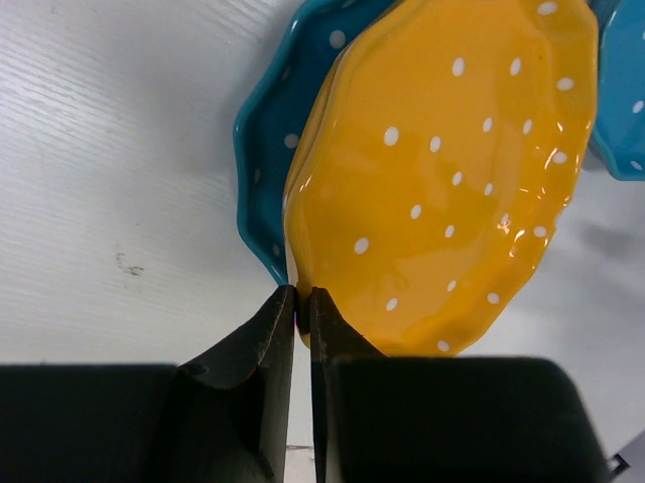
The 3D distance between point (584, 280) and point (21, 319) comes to 0.409 m.
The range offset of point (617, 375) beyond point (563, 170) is 0.247 m.
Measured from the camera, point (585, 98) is 0.198 m away.
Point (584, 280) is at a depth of 0.339 m.
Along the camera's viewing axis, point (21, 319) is 0.202 m out.
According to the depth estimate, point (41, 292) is 0.197 m from the camera.
